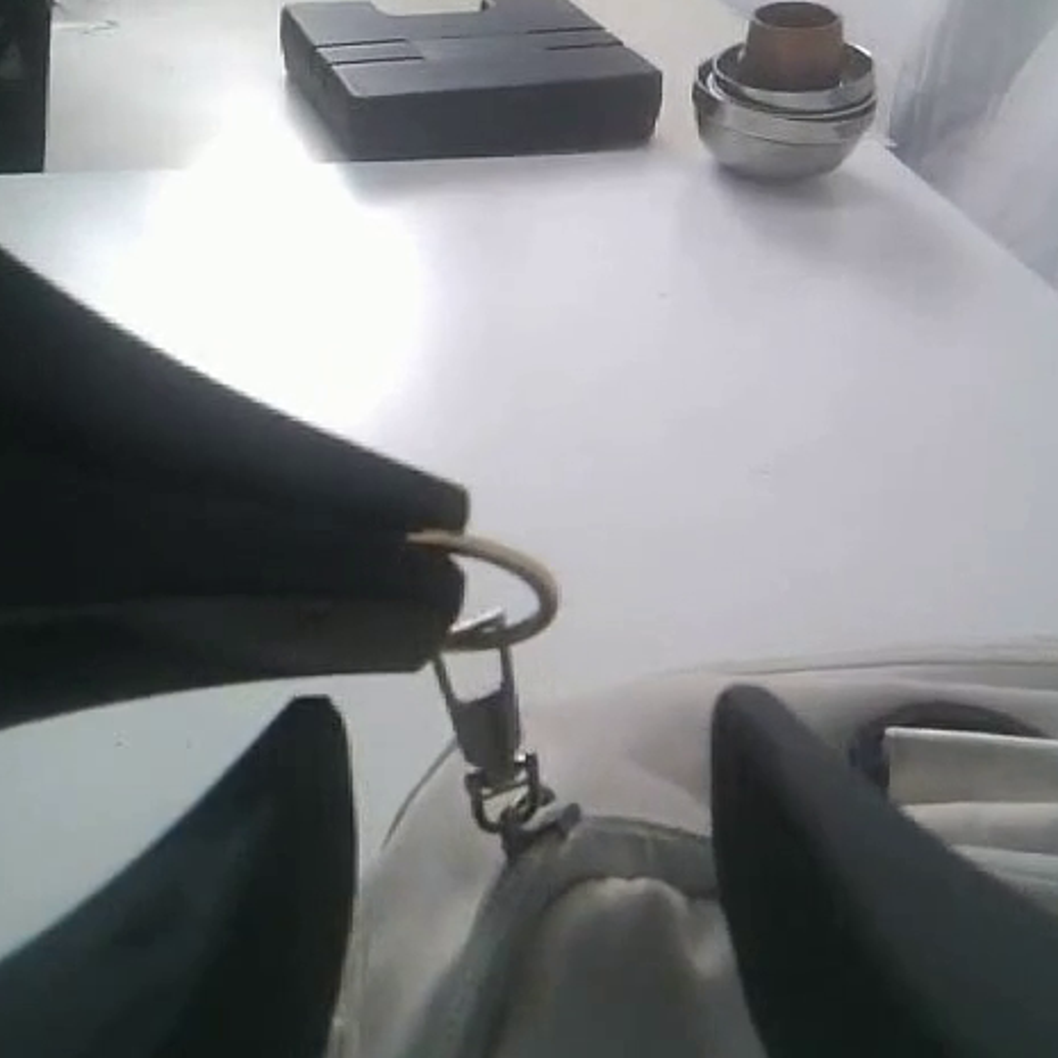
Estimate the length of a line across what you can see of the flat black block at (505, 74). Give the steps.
Real size ≈ 29.3 cm
Endpoints: (296, 84), (653, 67)
Size in pixels = √((653 - 296)² + (84 - 67)²) = 357 px
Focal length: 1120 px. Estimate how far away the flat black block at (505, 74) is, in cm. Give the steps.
Distance from the camera = focal length · real size / size in pixels = 1120 · 29.3 / 357 = 91.9 cm
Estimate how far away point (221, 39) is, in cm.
103.6
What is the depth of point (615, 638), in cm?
49.9
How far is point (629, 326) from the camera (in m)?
0.706
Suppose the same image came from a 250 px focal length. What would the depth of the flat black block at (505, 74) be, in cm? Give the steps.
Distance from the camera = focal length · real size / size in pixels = 250 · 29.3 / 357 = 20.5 cm
